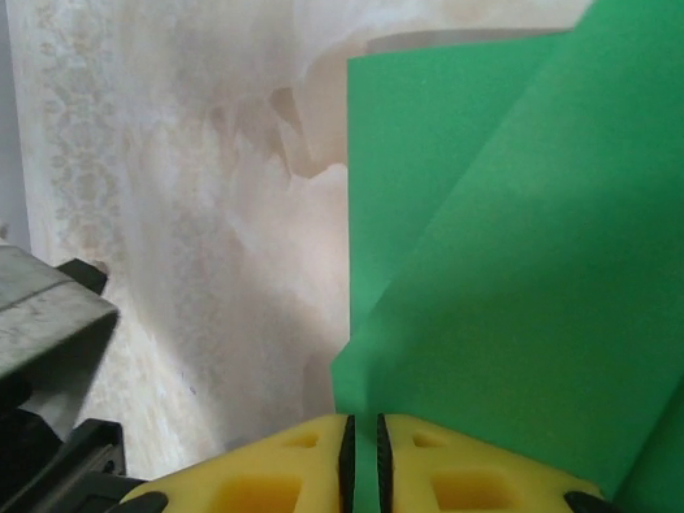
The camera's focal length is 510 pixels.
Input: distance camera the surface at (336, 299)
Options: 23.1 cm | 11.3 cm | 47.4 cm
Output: 11.3 cm
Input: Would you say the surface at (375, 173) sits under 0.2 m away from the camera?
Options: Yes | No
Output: Yes
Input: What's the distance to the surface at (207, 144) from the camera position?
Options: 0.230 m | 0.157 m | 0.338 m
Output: 0.157 m
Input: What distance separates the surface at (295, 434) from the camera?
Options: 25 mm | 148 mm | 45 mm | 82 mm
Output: 82 mm
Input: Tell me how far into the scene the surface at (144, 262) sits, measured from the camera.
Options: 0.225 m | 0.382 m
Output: 0.225 m
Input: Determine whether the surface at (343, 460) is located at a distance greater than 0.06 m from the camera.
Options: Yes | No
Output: Yes
